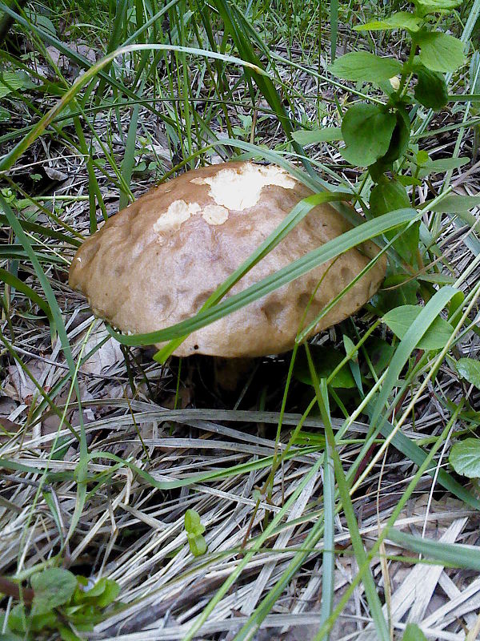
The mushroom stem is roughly 2 centimetres across.
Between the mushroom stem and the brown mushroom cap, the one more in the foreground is the brown mushroom cap.
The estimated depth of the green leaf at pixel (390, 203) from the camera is 34 centimetres.
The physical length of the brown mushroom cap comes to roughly 14 centimetres.
